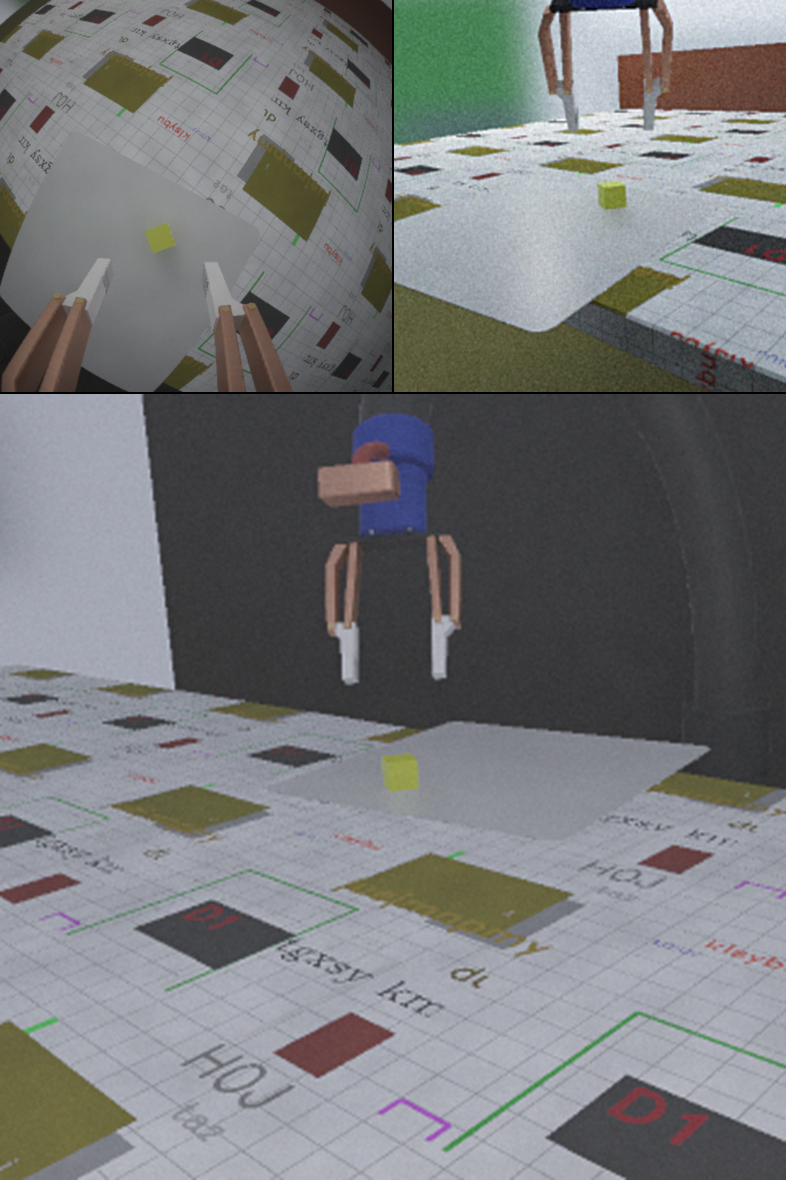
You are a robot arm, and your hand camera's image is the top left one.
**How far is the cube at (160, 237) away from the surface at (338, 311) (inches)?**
12.5

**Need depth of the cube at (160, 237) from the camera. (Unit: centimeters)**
20.7

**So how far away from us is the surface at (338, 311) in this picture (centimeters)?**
23.6

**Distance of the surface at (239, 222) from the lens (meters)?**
0.243

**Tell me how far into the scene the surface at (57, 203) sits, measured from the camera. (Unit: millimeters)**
224

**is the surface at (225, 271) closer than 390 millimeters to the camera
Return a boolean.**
True

